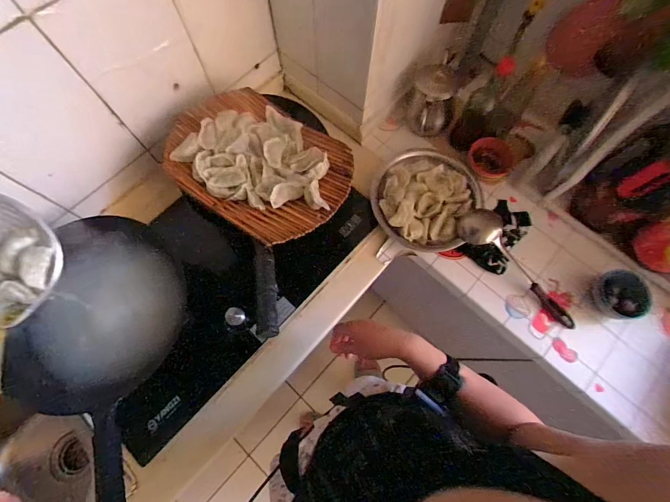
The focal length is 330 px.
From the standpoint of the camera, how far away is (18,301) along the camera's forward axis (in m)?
0.40

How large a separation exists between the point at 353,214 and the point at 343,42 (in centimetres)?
35.8

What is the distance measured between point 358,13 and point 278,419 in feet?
4.71

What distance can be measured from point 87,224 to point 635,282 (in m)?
1.13

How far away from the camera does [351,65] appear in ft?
2.31

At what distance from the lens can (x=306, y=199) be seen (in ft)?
2.04

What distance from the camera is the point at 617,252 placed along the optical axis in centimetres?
74.9

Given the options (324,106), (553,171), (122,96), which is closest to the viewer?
(122,96)

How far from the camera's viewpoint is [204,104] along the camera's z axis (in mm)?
681

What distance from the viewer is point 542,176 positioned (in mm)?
772

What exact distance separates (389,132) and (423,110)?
13.2 cm

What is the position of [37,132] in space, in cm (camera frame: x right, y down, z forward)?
(-51.6, -20.6, 56.8)

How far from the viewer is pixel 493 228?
0.74 m

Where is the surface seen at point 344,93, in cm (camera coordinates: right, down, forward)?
(2.4, -37.7, 78.5)

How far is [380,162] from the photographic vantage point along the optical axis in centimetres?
83.1

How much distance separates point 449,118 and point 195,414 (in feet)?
2.91

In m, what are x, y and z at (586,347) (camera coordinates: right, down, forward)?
(0.536, 0.207, 0.700)

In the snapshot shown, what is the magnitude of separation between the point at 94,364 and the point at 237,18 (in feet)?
2.46

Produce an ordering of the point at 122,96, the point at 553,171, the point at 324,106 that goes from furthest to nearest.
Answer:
the point at 324,106 → the point at 553,171 → the point at 122,96

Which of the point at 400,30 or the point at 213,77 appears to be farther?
the point at 213,77

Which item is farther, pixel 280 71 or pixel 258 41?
pixel 280 71

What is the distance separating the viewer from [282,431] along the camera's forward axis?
54.72 inches
